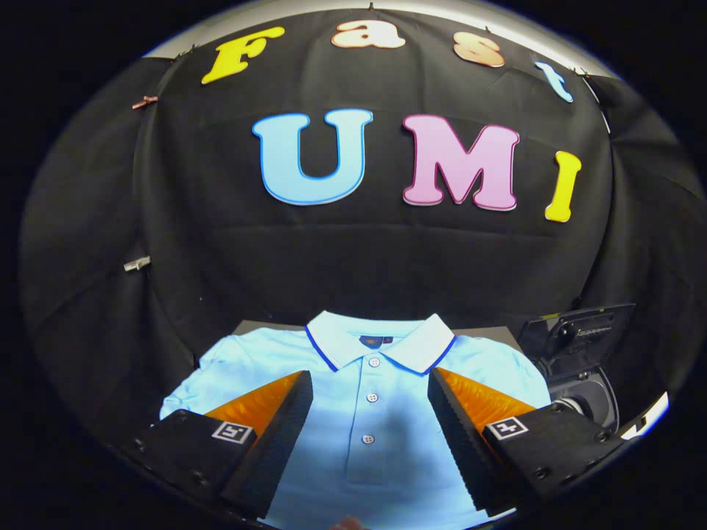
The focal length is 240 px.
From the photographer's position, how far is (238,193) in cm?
66.2

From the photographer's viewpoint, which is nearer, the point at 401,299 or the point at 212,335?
the point at 401,299

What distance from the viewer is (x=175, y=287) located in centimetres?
78.3

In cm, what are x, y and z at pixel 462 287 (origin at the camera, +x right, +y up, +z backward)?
(36.6, -8.4, -74.9)

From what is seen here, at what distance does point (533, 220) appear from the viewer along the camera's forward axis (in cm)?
63.1

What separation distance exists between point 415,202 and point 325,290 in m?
0.43

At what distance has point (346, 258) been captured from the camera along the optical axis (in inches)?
29.03

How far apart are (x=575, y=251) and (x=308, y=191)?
1014 mm

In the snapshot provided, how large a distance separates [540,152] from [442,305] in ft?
2.37

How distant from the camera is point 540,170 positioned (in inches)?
22.02

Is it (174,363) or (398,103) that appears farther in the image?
(174,363)

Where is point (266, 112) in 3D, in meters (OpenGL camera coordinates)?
(-0.266, 0.519, -0.540)

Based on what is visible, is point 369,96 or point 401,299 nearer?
point 369,96

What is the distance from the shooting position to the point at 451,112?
20.71 inches

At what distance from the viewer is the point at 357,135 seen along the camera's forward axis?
1.899 ft

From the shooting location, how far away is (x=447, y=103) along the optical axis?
514mm

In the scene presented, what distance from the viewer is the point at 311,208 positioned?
2.229 feet

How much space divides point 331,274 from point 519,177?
2.331ft

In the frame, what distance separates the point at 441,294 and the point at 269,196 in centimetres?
65.5

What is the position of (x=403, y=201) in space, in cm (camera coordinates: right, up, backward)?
(13.9, 20.9, -65.5)

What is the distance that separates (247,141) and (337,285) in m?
0.60
